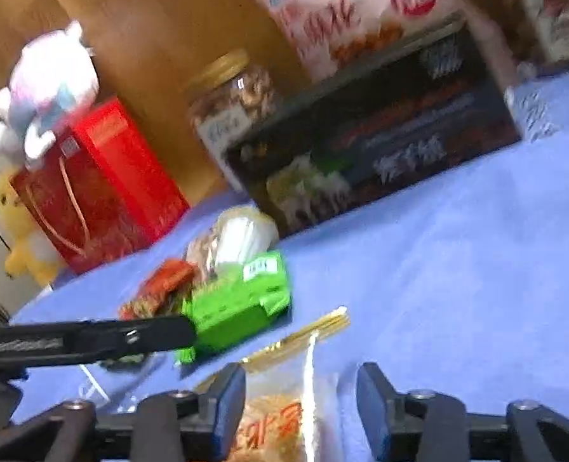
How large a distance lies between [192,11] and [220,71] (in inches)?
4.83

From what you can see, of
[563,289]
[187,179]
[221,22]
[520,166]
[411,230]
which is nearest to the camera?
[563,289]

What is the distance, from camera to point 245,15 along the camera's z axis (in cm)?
52.0

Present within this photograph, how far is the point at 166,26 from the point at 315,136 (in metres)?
0.358

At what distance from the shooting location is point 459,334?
0.583 ft

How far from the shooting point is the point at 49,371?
42.1cm

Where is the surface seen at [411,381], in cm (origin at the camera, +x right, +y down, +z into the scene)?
(5.0, 5.8, 17.3)

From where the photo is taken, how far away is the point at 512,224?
0.210 m

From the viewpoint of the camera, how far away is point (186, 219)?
61.3 cm

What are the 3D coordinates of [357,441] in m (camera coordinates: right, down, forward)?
(0.026, 0.074, 0.153)

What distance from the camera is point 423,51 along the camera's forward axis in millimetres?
269

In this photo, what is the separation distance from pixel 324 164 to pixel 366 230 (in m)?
0.064

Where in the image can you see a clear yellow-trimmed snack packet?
(282, 426)

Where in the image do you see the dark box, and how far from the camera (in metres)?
[374, 134], 0.307 metres

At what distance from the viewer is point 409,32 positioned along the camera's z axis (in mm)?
381

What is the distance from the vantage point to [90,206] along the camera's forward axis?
600 mm

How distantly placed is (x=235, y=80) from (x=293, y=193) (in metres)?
0.205

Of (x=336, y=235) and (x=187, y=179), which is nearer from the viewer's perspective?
(x=336, y=235)

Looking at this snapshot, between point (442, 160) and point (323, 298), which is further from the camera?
point (442, 160)
